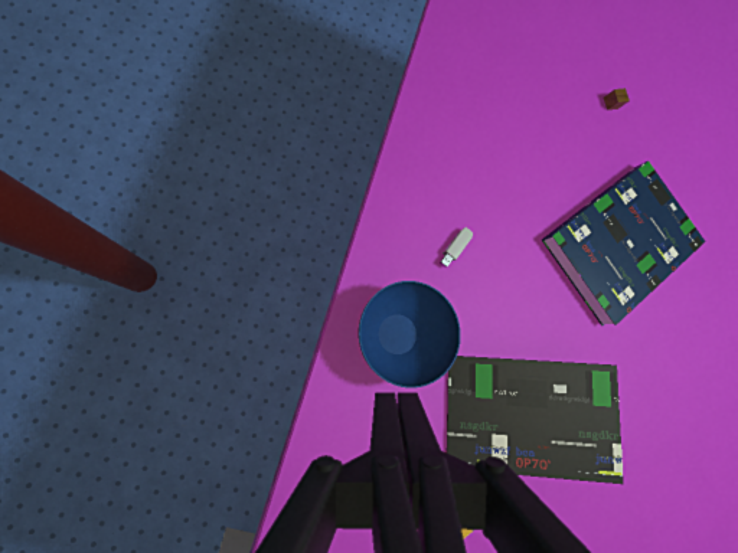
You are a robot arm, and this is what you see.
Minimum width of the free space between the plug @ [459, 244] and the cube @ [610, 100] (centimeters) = 27.1
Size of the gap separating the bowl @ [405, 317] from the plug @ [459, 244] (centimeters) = 4.9
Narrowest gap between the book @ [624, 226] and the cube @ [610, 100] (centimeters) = 8.1
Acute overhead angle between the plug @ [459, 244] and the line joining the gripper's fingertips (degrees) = 53
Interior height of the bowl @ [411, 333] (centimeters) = 4.3
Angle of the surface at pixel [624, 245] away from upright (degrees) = 90
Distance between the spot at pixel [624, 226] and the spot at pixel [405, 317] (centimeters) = 28.7
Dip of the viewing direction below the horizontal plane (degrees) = 74
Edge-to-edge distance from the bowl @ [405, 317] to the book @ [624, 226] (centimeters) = 16.0
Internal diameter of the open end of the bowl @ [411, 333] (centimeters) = 9.4
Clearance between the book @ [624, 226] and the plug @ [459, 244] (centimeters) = 9.0
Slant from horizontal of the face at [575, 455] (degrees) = 18
